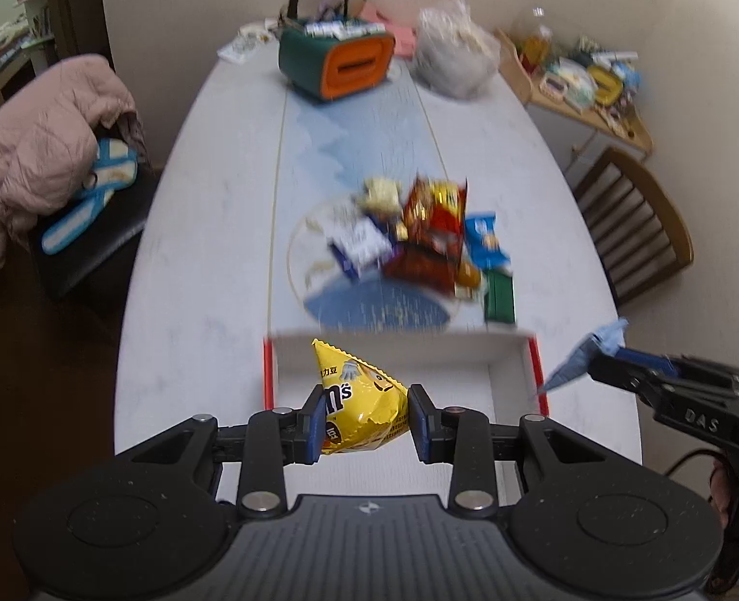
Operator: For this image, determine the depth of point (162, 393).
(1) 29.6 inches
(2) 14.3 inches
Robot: (2)
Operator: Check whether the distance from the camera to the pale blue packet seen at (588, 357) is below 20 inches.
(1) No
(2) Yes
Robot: (2)
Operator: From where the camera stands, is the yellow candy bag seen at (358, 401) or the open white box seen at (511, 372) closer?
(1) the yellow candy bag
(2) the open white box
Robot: (1)
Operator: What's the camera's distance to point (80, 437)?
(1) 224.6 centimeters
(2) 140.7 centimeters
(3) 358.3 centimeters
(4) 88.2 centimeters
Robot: (4)
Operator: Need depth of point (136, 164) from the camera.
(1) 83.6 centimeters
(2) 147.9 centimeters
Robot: (1)
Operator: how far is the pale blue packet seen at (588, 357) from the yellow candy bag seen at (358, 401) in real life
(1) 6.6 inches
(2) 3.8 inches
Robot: (1)
